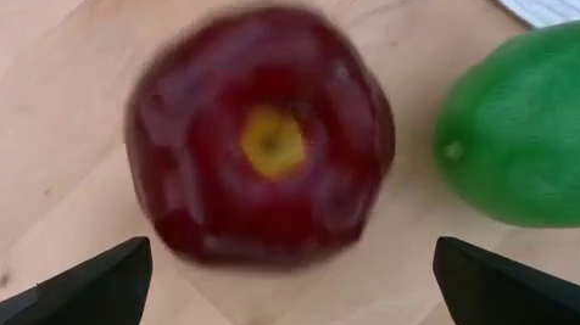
From the wrist cam's point of view, where is the dark red apple at (261, 151) relative to the gripper's aim, horizontally and vertically?
(A) left by 0.01 m, up by 0.03 m (B) left by 0.01 m, down by 0.03 m
A
Compute the depth of the dark red apple at (261, 151) in camera coordinates.
(A) 0.18 m (B) 0.08 m
B
